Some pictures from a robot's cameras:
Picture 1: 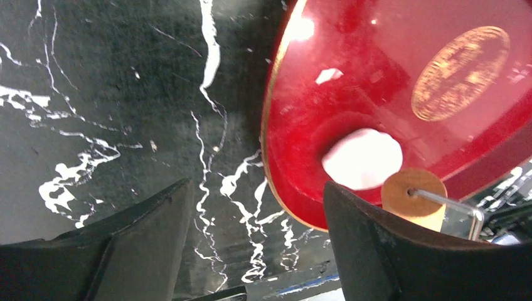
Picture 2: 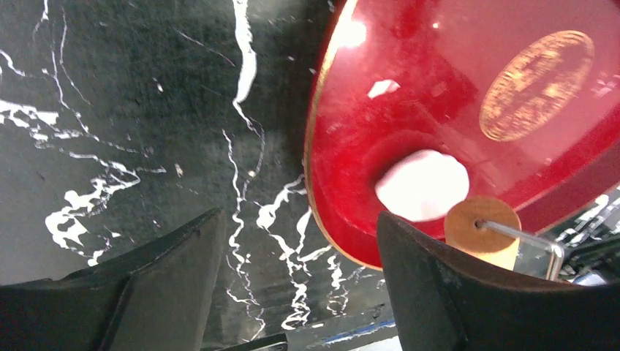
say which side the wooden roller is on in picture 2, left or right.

right

